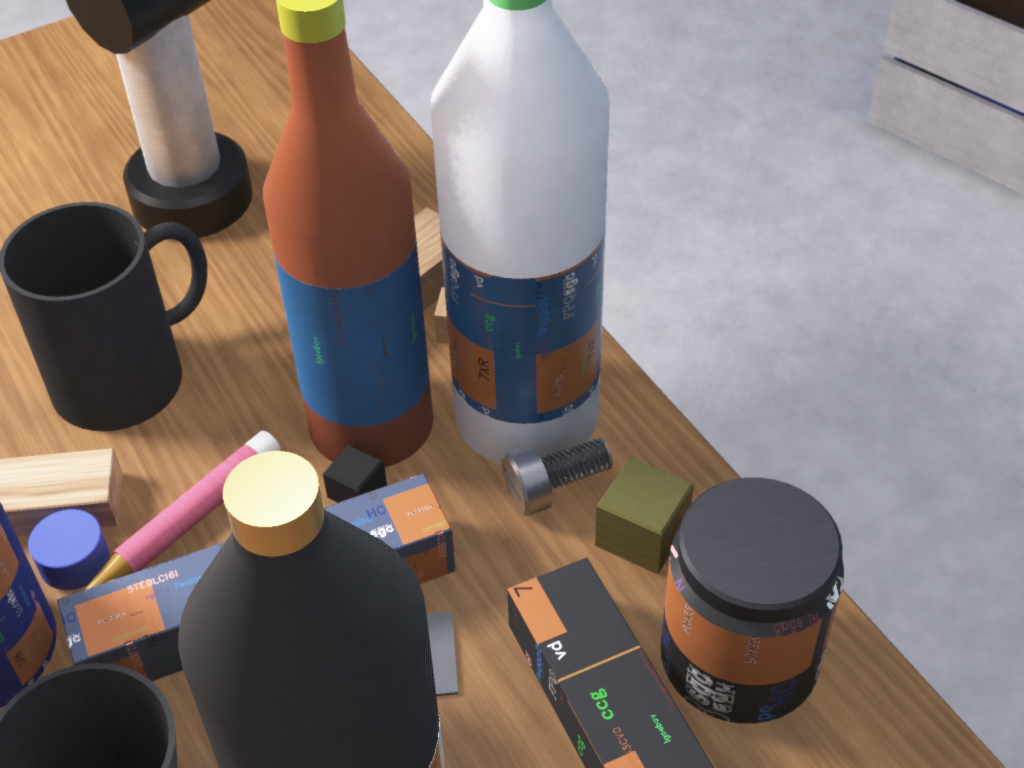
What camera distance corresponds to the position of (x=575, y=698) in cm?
71.3

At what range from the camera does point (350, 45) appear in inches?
97.50

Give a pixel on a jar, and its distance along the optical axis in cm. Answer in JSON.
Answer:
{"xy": [750, 599], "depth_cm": 66.5}

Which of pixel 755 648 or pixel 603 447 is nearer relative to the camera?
pixel 755 648

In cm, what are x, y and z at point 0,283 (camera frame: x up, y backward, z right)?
(6.7, -97.0, -34.2)

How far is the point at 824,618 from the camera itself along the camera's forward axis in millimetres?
683

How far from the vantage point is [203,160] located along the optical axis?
97.2 centimetres

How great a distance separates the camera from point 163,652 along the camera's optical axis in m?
0.752

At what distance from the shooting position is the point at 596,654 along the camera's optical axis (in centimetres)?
72.9

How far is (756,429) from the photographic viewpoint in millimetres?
1893

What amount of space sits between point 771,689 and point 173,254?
0.509 metres

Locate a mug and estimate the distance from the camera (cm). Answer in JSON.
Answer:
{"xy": [105, 329], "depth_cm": 82.2}

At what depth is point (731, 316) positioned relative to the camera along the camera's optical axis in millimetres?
2030

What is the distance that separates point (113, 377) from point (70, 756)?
233 millimetres

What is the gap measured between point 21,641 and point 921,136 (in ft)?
5.963

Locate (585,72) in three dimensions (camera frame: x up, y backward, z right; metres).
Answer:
(0.148, -0.691, 0.035)

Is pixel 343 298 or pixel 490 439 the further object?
pixel 490 439

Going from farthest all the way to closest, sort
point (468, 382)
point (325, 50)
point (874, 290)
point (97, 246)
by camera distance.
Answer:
point (874, 290), point (97, 246), point (468, 382), point (325, 50)

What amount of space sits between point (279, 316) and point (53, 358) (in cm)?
15.8
